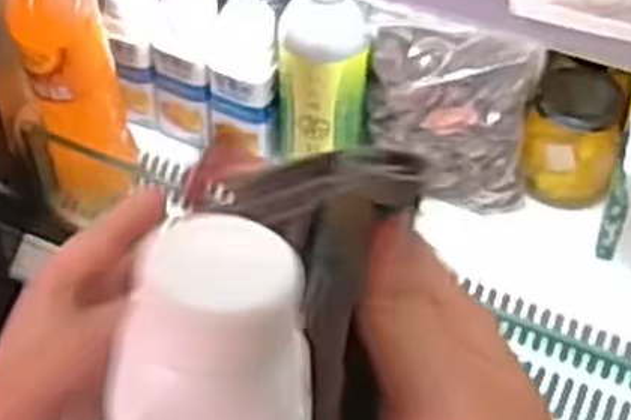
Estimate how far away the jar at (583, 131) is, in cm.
81.1
